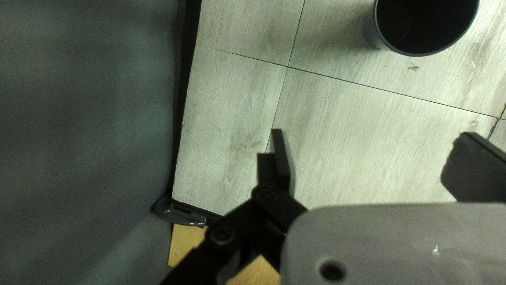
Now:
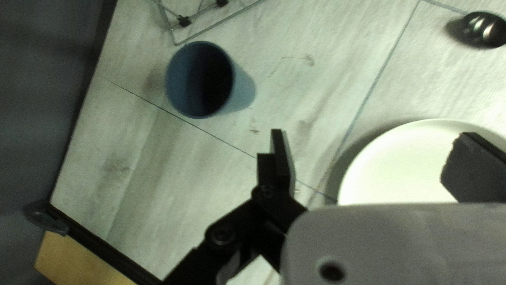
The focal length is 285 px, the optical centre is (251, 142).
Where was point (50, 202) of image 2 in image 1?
[173, 197]
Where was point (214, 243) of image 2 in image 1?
on the gripper
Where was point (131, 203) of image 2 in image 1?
hidden
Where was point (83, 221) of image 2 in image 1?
[216, 208]
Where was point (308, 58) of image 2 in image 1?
out of view
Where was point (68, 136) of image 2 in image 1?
[176, 124]
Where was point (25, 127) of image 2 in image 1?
[145, 122]
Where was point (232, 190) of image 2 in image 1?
[392, 139]
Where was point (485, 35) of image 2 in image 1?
out of view
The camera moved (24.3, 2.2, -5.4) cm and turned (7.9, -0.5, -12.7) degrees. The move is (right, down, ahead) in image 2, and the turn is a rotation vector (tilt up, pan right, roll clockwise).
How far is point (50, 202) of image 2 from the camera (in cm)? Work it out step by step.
In image 1: (173, 197)
Lens distortion: small
With the camera's turn undone = (173, 197) rotated by (-7.9, 0.5, 12.7) degrees = (158, 219)
Disparity in x = 158 - 50 = 108 px
Pixels from centre = 158 - 251 = -93 px
Depth = (focal length × move right - pixels from centre × move ahead) / disparity = (285 × 24.3 - (-93) × (-5.4)) / 108 = (6925.5 - 502.2) / 108 = 6423.3 / 108 = 59.5 cm
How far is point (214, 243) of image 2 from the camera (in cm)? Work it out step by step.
In image 1: it moves with the camera, so can't triangulate
Estimated depth ≈ 9.2 cm
